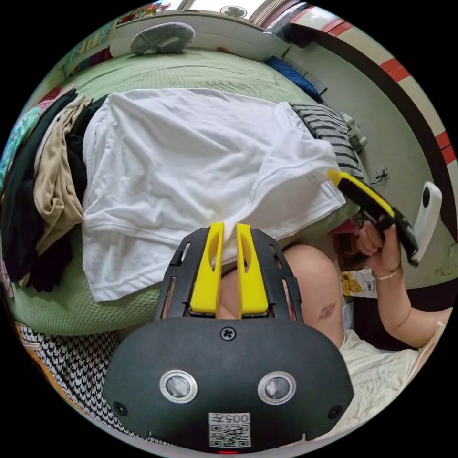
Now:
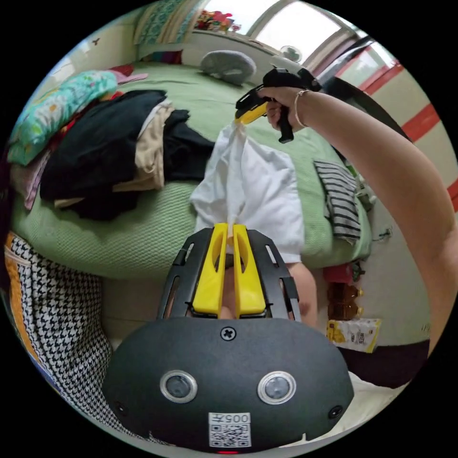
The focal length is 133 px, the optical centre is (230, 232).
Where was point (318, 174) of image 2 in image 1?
[303, 118]
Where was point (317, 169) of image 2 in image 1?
[299, 113]
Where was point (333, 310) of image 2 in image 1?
[343, 261]
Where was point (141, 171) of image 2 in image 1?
[44, 216]
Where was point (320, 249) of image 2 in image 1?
[329, 214]
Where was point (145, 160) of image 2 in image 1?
[42, 197]
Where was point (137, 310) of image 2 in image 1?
hidden
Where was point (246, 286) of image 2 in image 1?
moved
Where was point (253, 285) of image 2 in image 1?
moved
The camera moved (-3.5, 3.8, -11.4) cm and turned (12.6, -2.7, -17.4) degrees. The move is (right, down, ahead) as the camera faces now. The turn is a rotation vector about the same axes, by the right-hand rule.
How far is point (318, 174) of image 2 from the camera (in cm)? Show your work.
In image 1: (303, 118)
Lens distortion: too large to triangulate
Depth ≈ 50.1 cm
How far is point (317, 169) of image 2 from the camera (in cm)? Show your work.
In image 1: (299, 113)
Lens distortion: too large to triangulate
Depth ≈ 50.3 cm
